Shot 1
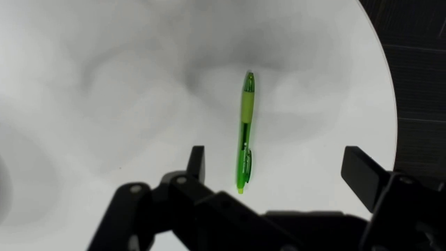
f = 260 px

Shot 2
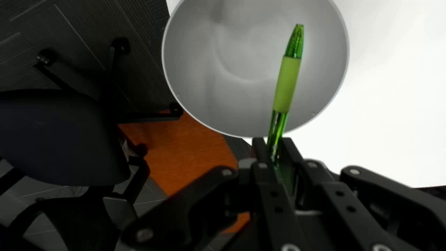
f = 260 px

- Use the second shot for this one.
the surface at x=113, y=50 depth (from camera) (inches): 39
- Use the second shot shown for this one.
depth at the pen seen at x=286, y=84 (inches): 6
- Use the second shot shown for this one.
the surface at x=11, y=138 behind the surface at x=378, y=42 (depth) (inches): 22
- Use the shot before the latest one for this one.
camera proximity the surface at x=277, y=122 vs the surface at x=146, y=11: surface at x=146, y=11
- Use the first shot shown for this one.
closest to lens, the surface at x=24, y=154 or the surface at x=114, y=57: surface at x=114, y=57
